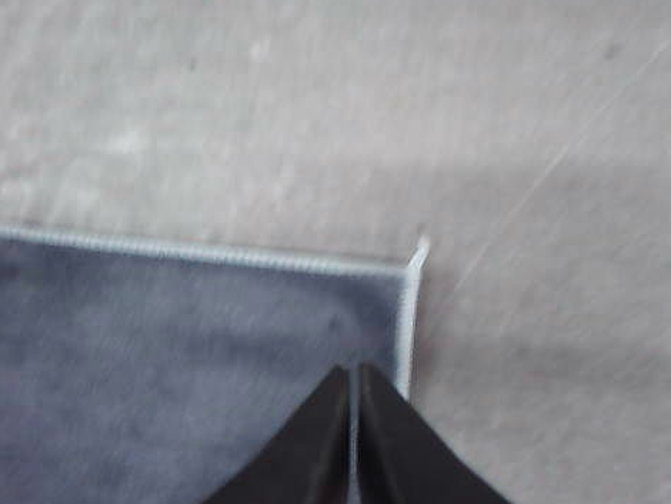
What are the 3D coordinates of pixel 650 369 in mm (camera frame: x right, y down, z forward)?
(123, 46, 252)

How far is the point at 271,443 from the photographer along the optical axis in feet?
0.31

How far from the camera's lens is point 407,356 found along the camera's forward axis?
27.6 cm

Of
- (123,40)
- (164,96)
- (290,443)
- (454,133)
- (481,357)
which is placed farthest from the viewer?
(123,40)

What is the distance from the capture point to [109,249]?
1.095 feet

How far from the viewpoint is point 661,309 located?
10.24 inches

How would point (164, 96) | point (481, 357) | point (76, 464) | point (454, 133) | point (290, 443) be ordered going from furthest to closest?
point (164, 96)
point (454, 133)
point (76, 464)
point (481, 357)
point (290, 443)

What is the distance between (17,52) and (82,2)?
0.05 meters

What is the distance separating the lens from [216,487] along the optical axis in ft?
0.89

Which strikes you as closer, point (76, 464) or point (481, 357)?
point (481, 357)

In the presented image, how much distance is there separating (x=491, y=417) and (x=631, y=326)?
6.8cm

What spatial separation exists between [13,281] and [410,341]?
8.18 inches

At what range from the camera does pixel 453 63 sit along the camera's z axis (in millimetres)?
332

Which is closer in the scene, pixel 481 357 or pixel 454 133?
pixel 481 357

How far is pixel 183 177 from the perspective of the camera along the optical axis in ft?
1.12

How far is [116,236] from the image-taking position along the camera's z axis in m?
0.34

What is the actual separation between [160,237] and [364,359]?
125 millimetres

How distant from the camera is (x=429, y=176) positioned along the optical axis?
1.012 ft

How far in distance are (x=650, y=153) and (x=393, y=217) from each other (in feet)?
0.39

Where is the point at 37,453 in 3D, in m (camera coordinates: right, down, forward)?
(-0.133, 0.090, 0.296)

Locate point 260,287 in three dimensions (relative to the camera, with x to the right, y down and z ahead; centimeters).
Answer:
(-3.5, 1.7, 30.5)

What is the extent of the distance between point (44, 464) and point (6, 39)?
0.28 m

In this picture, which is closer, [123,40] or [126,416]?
[126,416]
